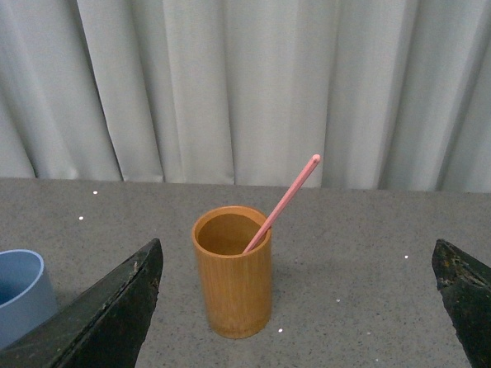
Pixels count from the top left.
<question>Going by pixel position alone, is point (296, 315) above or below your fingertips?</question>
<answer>below</answer>
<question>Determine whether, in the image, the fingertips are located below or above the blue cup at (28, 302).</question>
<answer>above</answer>
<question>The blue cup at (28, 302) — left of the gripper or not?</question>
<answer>yes</answer>
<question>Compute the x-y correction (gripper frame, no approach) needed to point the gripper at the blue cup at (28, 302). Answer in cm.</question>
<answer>left by 23.2 cm, then down by 19.0 cm</answer>
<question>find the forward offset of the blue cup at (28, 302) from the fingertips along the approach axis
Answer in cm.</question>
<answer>12.9 cm</answer>
